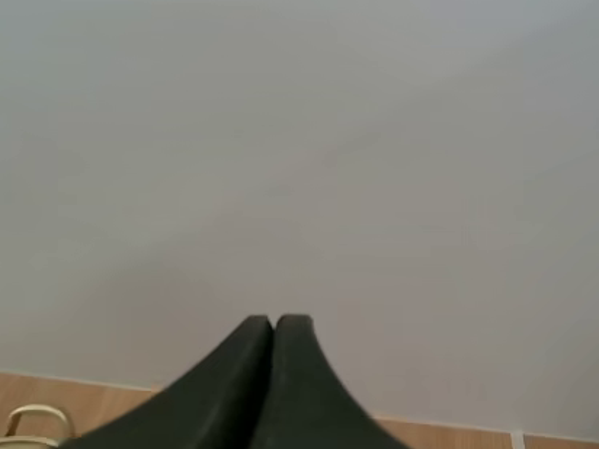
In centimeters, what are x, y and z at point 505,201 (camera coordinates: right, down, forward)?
(14.7, -1.7, 39.3)

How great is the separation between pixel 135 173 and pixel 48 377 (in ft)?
0.96

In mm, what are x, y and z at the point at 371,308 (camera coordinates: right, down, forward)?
(61, 70, 475)

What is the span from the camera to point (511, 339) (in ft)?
1.55

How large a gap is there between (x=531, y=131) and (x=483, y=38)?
0.07 m

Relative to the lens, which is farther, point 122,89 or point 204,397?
point 122,89

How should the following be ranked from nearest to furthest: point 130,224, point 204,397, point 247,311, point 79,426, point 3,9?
point 204,397
point 3,9
point 130,224
point 247,311
point 79,426

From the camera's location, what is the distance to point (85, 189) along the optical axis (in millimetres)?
448

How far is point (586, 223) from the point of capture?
0.39 m

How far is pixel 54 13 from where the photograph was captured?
36.3 centimetres

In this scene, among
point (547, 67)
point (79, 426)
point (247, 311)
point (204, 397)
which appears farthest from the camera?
point (79, 426)

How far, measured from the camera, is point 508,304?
44.9 cm

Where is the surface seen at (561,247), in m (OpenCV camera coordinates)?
(0.196, 0.018, 0.408)

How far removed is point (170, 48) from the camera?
0.36 m

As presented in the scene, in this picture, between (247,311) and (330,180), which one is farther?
(247,311)

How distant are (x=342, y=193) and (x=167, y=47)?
156 millimetres

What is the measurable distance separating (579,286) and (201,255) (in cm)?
30.2

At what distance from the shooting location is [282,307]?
490 mm

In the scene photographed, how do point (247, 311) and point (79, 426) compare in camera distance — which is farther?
point (79, 426)

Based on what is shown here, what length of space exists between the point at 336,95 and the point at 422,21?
0.239 feet

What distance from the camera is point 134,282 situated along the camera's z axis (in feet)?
1.65

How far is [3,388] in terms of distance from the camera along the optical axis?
23.35 inches
